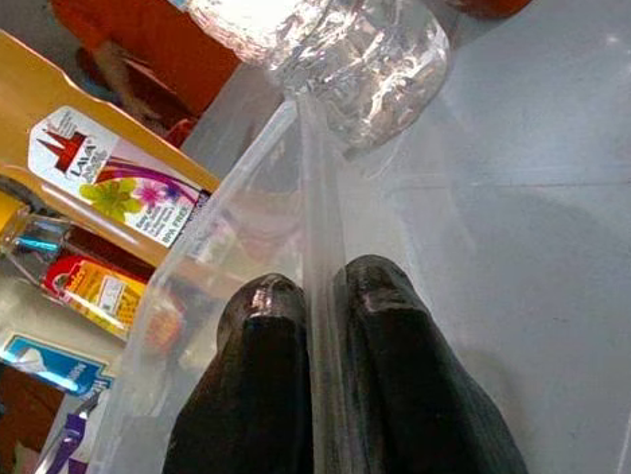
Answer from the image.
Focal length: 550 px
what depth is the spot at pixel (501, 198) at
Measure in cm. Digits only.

15

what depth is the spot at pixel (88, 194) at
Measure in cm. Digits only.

23

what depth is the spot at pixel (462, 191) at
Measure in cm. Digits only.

17

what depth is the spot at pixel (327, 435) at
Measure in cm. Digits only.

7

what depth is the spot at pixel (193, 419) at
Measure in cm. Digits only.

6

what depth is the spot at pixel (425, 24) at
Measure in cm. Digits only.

21

